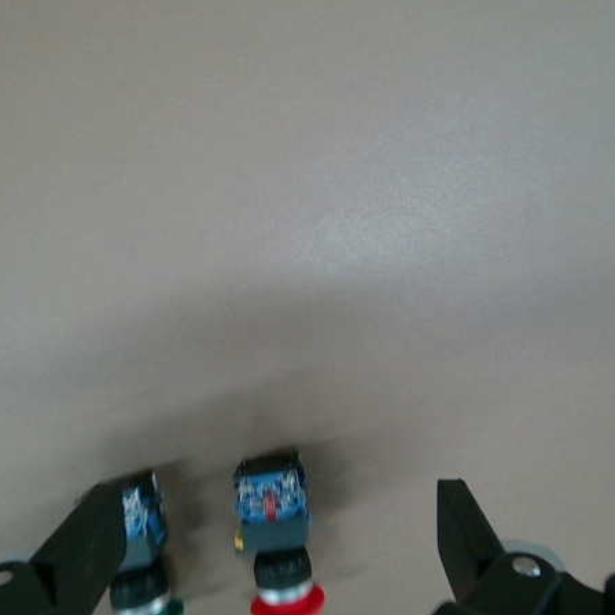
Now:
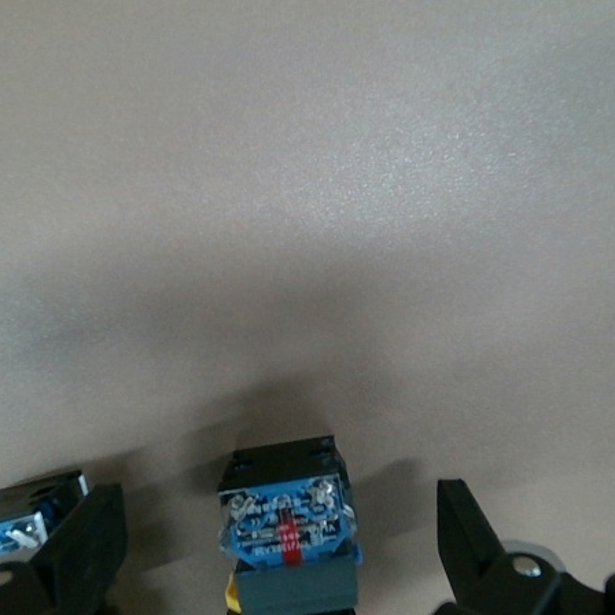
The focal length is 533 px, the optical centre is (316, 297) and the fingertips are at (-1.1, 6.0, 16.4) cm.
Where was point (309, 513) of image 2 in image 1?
[280, 492]
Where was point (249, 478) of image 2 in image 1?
[249, 473]
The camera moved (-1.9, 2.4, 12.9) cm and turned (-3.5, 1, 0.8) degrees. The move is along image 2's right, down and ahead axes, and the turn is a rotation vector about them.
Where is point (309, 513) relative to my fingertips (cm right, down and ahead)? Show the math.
In image 1: (280, 492)
Lens distortion: small
With the camera's turn undone = (280, 492) rotated by (3.5, -1, -0.8) degrees = (274, 457)
Shift in y = 457 - 513 = -56 px
Pixels from centre = 457 - 297 = 160 px
Depth = (focal length * move down - pixels from centre * move ahead) / shift = (533 * 2.4 - 160 * 12.9) / (-56) = (1279.2 - 2064) / (-56) = -784.8 / (-56) = 14.0 cm
Right of the camera = (x - centre x) * depth / focal length = (309 - 316) * 14.0 / 533 = -0.2 cm
Down from the camera = (y - centre y) * depth / focal length = (513 - 297) * 14.0 / 533 = 5.7 cm
From the fingertips = (right, down, depth) - fingertips = (-0.2, 5.7, 14.0) - (-1.1, 6.0, 16.4) = (0.9, -0.3, -2.4) cm
Would closing now pinch that exact spot? yes
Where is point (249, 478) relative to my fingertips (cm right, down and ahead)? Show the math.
In image 1: (249, 473)
Lens distortion: small
With the camera's turn undone = (249, 473) rotated by (3.5, -1, -0.8) degrees = (243, 439)
Shift in y = 439 - 478 = -39 px
Pixels from centre = 439 - 297 = 142 px
Depth = (focal length * move down - pixels from centre * move ahead) / shift = (533 * 2.4 - 142 * 12.9) / (-39) = (1279.2 - 1831.8) / (-39) = -552.6 / (-39) = 14.2 cm
Right of the camera = (x - centre x) * depth / focal length = (249 - 316) * 14.2 / 533 = -1.8 cm
Down from the camera = (y - centre y) * depth / focal length = (478 - 297) * 14.2 / 533 = 4.8 cm
From the fingertips = (right, down, depth) - fingertips = (-1.8, 4.8, 14.2) - (-1.1, 6.0, 16.4) = (-0.7, -1.2, -2.2) cm
Would closing now pinch that exact spot? maybe
